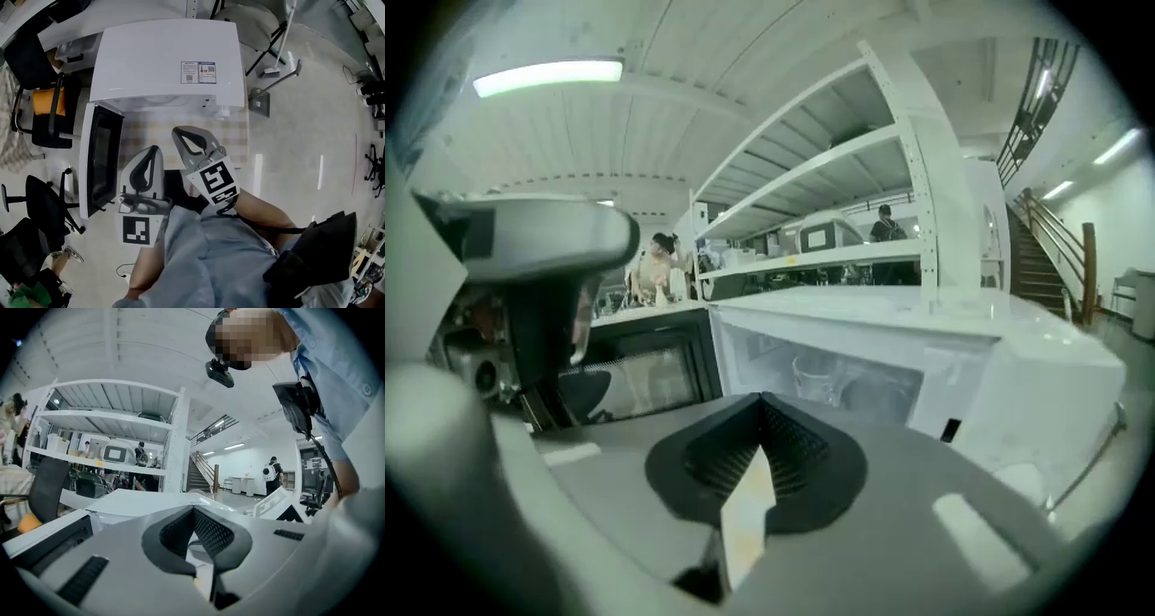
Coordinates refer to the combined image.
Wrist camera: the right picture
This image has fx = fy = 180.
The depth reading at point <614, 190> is 2.45 m.
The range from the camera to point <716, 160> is 2.37 m.
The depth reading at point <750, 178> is 1.46 m.
